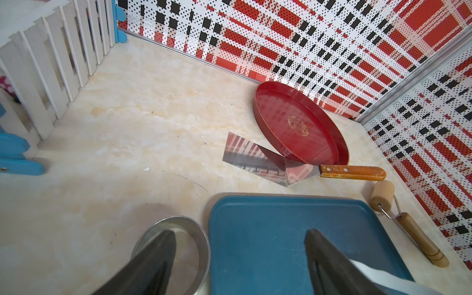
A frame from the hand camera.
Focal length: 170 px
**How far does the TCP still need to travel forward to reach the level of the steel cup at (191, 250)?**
5.5 centimeters

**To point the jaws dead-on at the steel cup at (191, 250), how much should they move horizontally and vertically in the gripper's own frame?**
left 5.4 centimeters, down 9.5 centimeters

